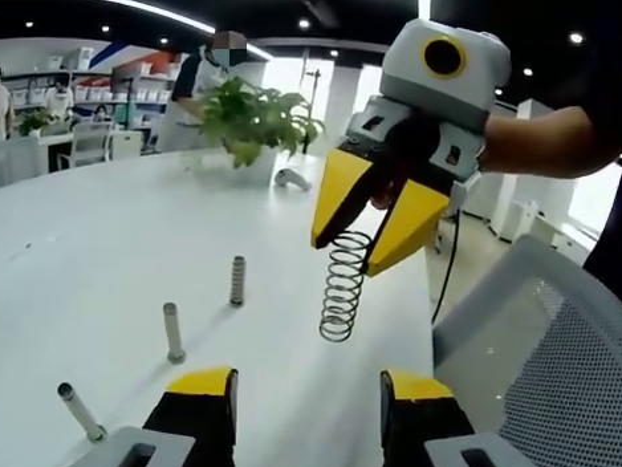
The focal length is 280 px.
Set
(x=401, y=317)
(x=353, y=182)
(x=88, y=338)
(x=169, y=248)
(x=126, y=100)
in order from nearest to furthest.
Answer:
(x=353, y=182)
(x=88, y=338)
(x=401, y=317)
(x=169, y=248)
(x=126, y=100)

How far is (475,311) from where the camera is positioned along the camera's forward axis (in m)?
0.277

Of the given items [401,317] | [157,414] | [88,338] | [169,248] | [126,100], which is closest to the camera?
[157,414]

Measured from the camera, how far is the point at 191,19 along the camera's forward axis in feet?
10.597

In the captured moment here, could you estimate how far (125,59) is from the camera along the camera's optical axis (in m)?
3.288

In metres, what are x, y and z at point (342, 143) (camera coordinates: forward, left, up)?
(0.131, -0.015, 0.044)

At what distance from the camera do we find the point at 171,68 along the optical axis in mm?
4129

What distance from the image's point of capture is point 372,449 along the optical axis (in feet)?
0.511

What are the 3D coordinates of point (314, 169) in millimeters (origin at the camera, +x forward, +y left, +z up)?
(1332, -18, 311)

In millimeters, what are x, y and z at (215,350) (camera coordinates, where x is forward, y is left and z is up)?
(227, 87, -105)

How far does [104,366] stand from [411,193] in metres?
0.261

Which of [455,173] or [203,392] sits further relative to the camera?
[455,173]

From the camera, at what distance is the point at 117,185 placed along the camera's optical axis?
2.115 feet

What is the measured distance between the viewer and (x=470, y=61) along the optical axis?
0.402ft

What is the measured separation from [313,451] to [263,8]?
491.9cm

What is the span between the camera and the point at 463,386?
233 millimetres

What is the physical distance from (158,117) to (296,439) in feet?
16.935

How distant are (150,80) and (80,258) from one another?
16.624 feet

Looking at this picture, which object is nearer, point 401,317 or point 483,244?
point 401,317

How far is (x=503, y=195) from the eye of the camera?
414.4 cm

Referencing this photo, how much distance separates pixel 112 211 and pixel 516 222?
4981 millimetres

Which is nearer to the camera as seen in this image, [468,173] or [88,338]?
[468,173]

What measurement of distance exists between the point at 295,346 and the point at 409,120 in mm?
217
